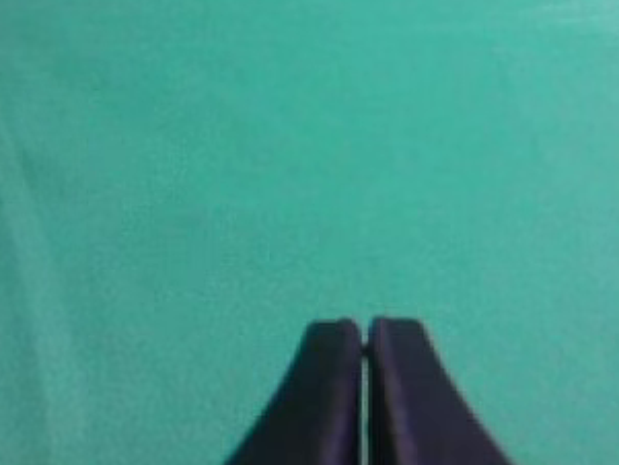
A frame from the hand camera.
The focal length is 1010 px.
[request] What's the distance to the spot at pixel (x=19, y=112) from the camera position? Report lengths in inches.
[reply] 14.2 inches
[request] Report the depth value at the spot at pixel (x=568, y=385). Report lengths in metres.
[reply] 0.270 metres
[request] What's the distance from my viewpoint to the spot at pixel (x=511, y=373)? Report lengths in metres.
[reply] 0.274 metres
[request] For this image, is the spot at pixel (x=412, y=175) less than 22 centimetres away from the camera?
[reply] Nope
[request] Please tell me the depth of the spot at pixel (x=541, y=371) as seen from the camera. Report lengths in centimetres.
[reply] 27.4 centimetres
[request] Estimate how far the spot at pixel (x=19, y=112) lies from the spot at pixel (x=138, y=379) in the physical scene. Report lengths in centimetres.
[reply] 12.6 centimetres
